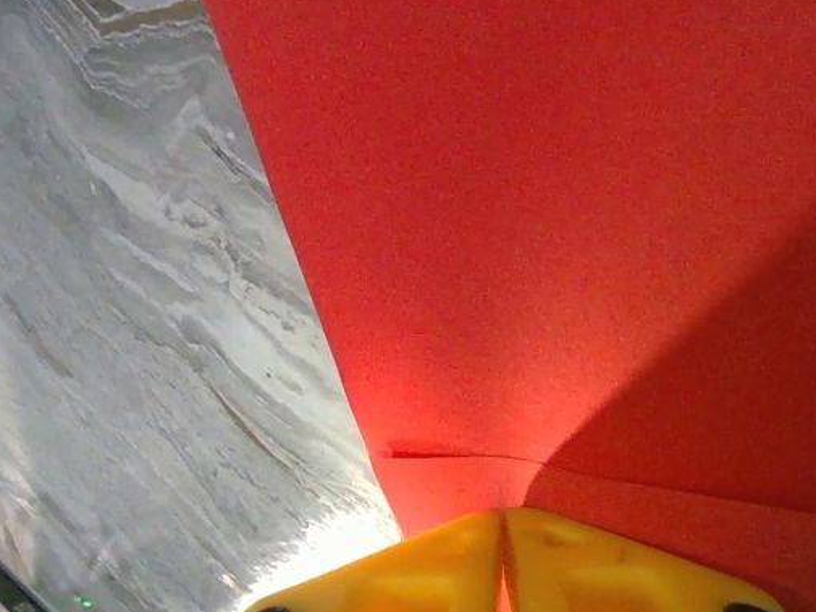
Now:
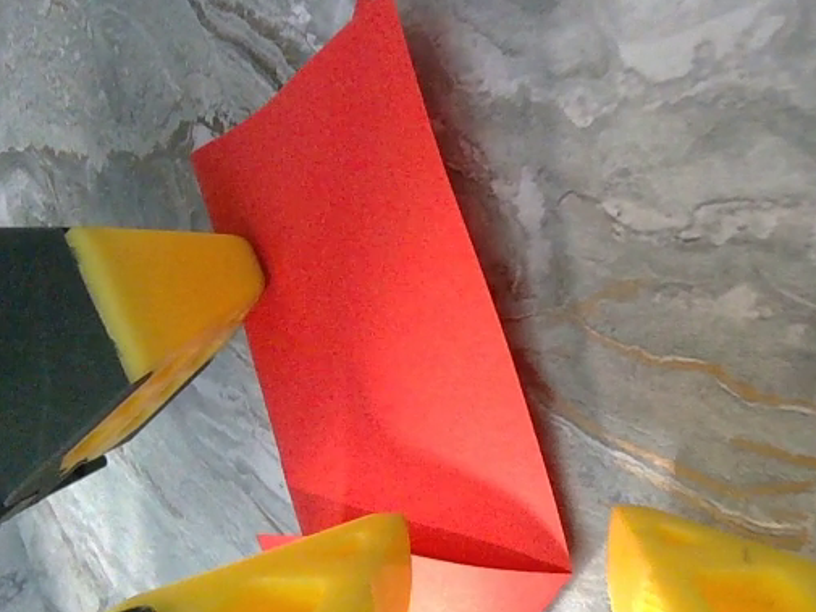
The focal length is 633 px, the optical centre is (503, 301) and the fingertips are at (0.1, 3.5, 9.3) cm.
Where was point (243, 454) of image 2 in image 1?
[199, 314]
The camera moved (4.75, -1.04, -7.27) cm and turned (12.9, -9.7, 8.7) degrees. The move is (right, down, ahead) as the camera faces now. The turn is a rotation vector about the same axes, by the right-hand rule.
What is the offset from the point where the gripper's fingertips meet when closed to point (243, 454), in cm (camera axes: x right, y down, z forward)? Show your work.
In image 1: (199, 314)
Lens distortion: small
Corrected for the turn = (199, 314) rotated by (-12.9, 9.7, -8.7) degrees = (329, 491)
Disparity in x = 329 - 243 = 86 px
Pixels from centre = 329 - 503 = -174 px
Depth = (focal length × move right - pixels from centre × move ahead) / disparity = (633 × 4.75 - (-174) × (-7.27)) / 86 = (3006.75 - 1264.98) / 86 = 1741.77 / 86 = 20.3 cm
Right of the camera = (x - centre x) × depth / focal length = (243 - 503) × 20.3 / 633 = -8.3 cm
Down from the camera = (y - centre y) × depth / focal length = (454 - 301) × 20.3 / 633 = 4.9 cm
From the fingertips = (right, down, depth) - fingertips = (-8.3, 4.9, 20.3) - (0.1, 3.5, 9.3) = (-8.4, 1.4, 11.0) cm
Between the fingers? no
